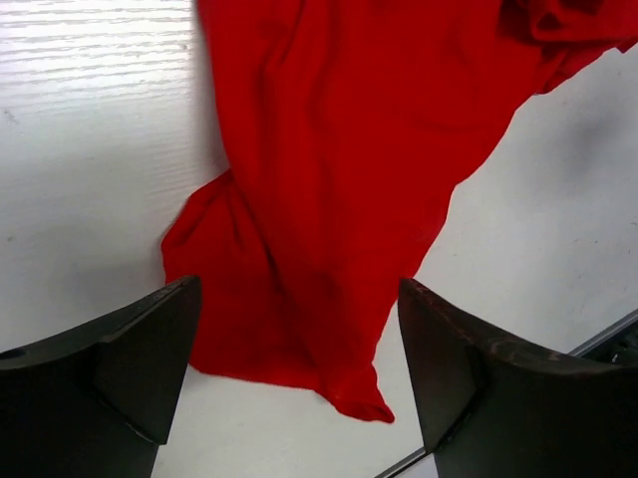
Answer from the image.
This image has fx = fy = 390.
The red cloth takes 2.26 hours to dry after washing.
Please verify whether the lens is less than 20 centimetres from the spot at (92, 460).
yep
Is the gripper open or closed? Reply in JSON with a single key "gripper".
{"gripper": "open"}
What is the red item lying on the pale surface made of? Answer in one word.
Fabric
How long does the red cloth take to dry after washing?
2.26 hours
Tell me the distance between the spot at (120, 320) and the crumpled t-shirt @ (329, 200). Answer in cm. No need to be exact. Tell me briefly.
12 centimetres or so.
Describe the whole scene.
A crumpled piece of red cloth lies on a pale, whitish surface with faint lines on it. Two black gripper fingers reach in from the bottom corners, spread apart. A dark area shows beyond the edge of the surface at the lower right.
